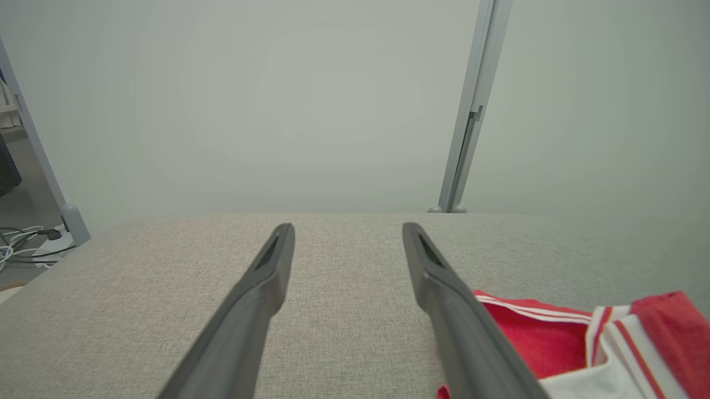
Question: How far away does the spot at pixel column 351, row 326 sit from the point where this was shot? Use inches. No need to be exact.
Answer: 9 inches

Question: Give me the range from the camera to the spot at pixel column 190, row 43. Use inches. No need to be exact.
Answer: 21 inches

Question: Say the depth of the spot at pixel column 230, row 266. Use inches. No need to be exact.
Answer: 11 inches

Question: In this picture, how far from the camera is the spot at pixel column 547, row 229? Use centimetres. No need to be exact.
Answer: 39 centimetres

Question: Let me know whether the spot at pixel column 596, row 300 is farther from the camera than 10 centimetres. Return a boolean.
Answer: true

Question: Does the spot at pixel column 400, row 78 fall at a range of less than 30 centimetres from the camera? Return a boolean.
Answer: false

